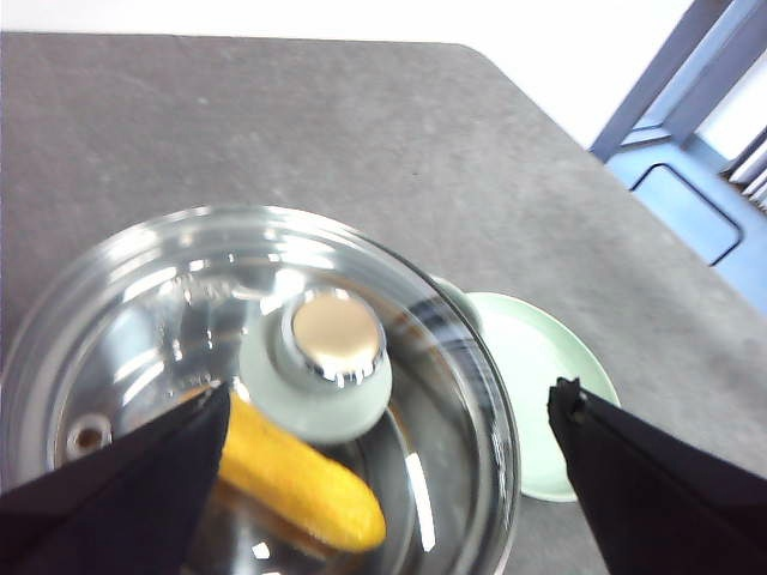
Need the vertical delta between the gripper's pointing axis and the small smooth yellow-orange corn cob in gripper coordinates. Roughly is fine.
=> 11 centimeters down
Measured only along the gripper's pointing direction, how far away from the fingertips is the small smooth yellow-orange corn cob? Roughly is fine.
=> 10 centimeters
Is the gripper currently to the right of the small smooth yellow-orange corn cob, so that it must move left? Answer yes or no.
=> yes
